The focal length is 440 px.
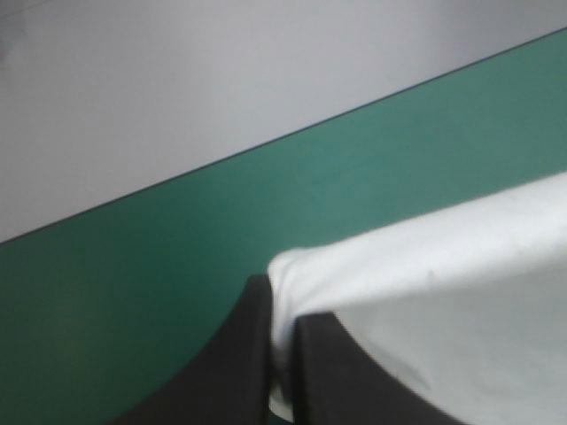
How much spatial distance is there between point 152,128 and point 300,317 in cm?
33.5

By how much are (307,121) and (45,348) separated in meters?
0.26

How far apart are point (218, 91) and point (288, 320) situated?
338 mm

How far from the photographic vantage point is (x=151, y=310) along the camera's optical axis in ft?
1.02

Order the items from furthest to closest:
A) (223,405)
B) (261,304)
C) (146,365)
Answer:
(146,365) > (261,304) > (223,405)

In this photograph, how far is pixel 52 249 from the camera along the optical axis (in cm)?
34.1

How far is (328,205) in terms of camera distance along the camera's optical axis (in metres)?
0.33

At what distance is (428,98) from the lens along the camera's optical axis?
0.37m

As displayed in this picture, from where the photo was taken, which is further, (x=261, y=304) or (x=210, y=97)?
(x=210, y=97)

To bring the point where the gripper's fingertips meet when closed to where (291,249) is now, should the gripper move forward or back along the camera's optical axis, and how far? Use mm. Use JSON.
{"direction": "forward", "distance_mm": 199}

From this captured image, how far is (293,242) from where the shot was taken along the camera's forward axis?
32.0 centimetres

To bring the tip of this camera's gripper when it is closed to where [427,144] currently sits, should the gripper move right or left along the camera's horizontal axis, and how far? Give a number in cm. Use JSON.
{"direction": "right", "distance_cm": 11.5}

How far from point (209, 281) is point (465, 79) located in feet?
0.89

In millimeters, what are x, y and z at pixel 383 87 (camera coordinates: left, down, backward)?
(-91, -91, -387)

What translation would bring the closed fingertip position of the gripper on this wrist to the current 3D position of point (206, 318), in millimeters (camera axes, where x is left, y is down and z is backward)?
(52, 57, -183)

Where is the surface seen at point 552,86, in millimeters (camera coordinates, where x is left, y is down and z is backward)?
(-223, -86, -363)

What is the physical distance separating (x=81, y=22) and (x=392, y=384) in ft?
1.69

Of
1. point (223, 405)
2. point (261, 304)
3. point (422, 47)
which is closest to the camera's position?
point (223, 405)

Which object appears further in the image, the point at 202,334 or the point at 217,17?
the point at 217,17

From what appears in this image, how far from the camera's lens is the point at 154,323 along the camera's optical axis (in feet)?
1.00

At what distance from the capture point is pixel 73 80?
436 mm

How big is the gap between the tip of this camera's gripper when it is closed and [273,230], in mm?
207

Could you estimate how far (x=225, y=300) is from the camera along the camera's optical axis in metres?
0.31

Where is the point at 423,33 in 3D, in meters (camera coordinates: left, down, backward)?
(-0.134, -0.147, -0.412)

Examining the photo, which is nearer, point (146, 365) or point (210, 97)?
point (146, 365)

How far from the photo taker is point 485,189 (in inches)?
12.75

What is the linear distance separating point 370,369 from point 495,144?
315 mm
